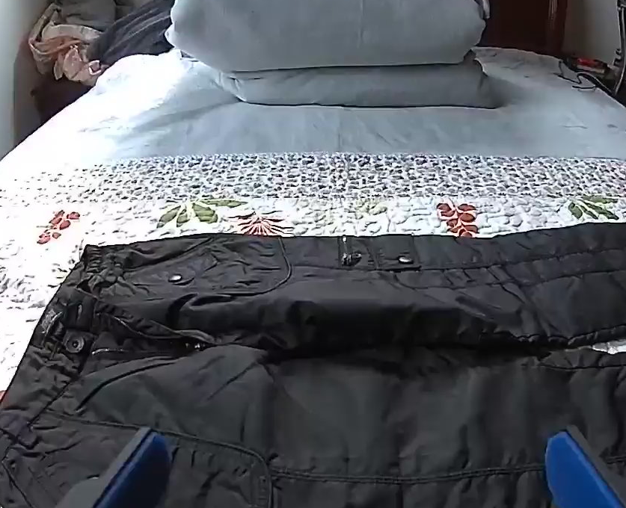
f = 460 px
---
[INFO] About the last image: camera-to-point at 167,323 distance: 16.2 in.
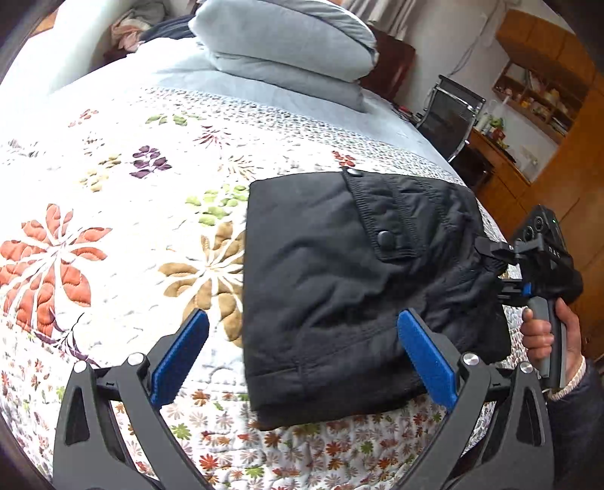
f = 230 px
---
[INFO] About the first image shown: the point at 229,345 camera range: 15.1 in.
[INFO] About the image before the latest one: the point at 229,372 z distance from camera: 14.2 in.
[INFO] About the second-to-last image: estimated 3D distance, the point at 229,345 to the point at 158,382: 2.8 in.
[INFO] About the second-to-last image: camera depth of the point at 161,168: 31.0 in.
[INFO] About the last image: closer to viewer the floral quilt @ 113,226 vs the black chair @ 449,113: The floral quilt.
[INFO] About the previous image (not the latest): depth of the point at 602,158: 30.3 in.
